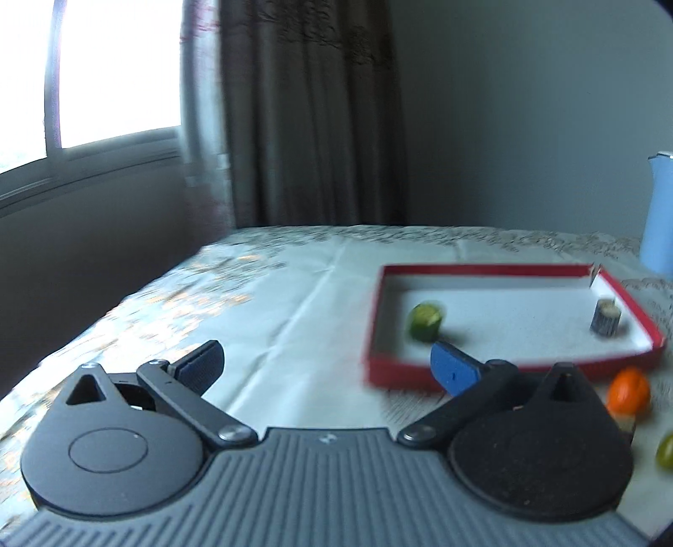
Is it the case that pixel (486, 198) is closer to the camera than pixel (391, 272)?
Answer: No.
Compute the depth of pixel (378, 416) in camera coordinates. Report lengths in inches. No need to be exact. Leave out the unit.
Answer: 8
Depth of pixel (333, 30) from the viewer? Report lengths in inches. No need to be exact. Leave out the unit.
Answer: 31
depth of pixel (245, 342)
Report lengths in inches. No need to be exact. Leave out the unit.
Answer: 12
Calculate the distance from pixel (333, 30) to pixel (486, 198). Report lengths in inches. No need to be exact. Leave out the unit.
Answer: 33
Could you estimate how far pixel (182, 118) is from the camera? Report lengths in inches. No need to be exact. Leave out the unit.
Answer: 27
